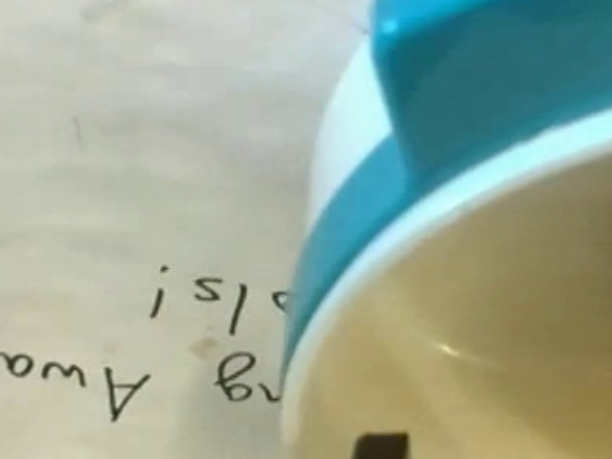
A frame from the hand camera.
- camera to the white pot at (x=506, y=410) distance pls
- 21.4 centimeters
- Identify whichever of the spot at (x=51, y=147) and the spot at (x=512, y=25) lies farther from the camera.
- the spot at (x=51, y=147)
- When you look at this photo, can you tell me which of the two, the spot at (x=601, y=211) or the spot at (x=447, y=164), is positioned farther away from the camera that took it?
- the spot at (x=601, y=211)
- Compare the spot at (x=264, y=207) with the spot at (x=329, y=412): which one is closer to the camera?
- the spot at (x=329, y=412)
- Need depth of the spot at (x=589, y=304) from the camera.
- 20.6 centimeters
